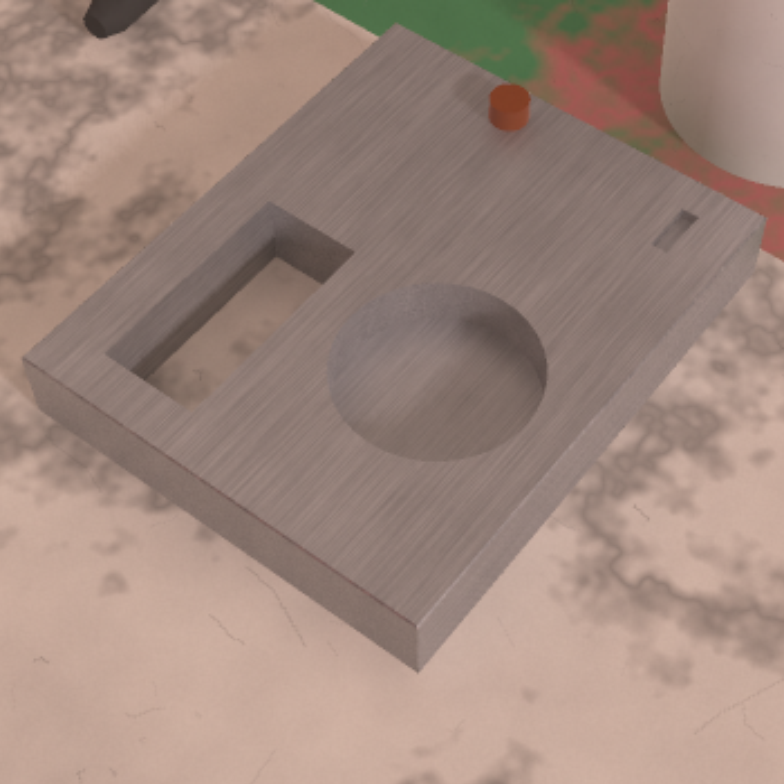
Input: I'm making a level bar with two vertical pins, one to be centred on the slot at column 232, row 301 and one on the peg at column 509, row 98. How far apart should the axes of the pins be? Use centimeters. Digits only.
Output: 9.2
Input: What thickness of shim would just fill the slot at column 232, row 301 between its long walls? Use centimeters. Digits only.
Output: 2.8
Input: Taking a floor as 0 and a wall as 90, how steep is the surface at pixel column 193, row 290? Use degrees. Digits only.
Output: 89
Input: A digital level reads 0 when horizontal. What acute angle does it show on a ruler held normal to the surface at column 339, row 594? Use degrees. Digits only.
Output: 0
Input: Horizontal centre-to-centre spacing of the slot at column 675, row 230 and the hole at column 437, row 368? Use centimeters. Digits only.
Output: 7.3
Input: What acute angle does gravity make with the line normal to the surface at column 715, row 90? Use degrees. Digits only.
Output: 88
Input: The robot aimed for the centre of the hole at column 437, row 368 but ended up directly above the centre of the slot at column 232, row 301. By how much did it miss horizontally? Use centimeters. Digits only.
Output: 5.3
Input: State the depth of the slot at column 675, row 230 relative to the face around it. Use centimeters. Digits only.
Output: 0.3
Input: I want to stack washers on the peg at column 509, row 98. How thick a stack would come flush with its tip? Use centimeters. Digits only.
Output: 0.7
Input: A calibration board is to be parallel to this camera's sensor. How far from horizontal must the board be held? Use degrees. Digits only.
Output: 35
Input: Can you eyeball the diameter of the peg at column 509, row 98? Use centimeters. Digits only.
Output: 1.1
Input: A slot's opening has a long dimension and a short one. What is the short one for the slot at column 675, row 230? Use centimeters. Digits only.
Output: 0.5
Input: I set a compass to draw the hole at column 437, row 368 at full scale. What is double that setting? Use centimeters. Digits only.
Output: 5.2
